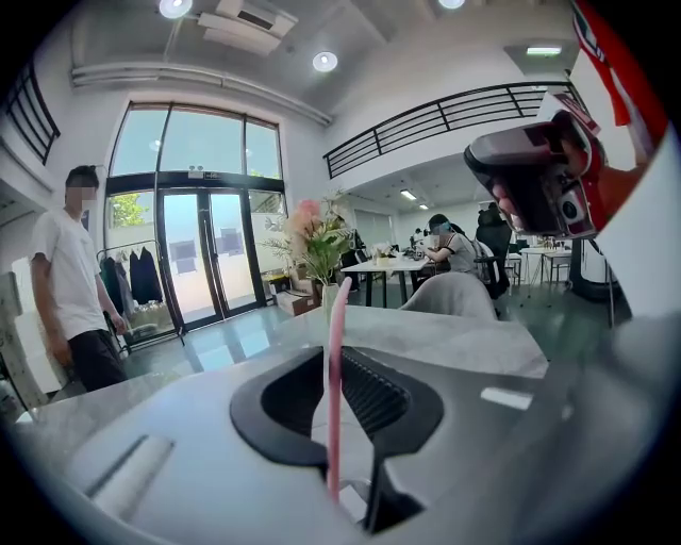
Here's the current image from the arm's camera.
Along the camera's viewing axis, the point at (x=243, y=151) is 8.8 feet out.
The point at (x=211, y=301) appears at a camera distance of 7.8 feet.
In camera coordinates, the point at (x=205, y=172) has a depth of 7.0 feet.
From the viewpoint of this photo, the point at (x=350, y=197) is 16.2 feet away.
The actual distance between the point at (x=350, y=197) and the point at (x=243, y=151) is close to 10.9 feet.
For the point at (x=206, y=314) versus the point at (x=407, y=160), the deeper object is the point at (x=407, y=160).
From the lens, the point at (x=271, y=323) is about 7.8 feet away.
